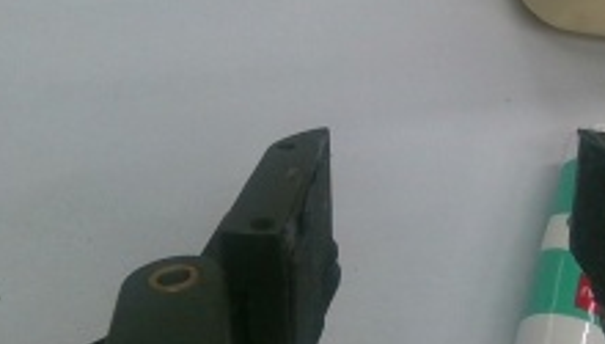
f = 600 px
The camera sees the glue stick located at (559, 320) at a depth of 14.2cm.
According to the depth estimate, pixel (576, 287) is 14.5cm from the camera.
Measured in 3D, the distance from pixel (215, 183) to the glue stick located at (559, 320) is 10.0cm.
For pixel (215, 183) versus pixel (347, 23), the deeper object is pixel (347, 23).
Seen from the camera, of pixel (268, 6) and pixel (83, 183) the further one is pixel (268, 6).
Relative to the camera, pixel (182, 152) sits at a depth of 17.9cm.
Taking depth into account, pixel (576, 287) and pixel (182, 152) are 11.5cm apart.
